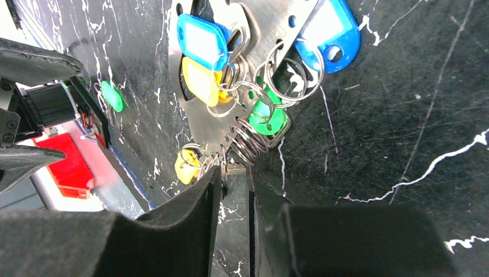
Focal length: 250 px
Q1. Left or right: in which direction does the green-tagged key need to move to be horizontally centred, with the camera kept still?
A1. right

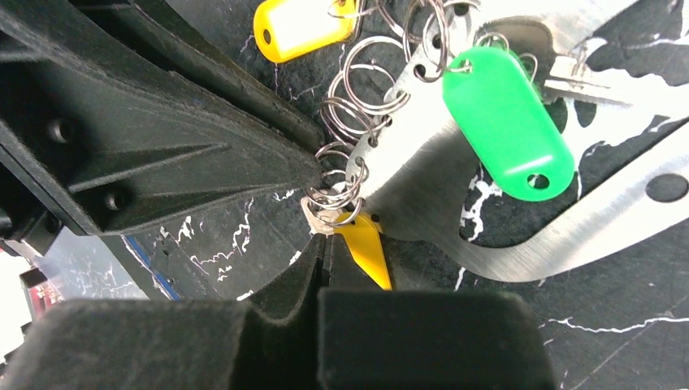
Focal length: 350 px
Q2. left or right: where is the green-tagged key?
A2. right

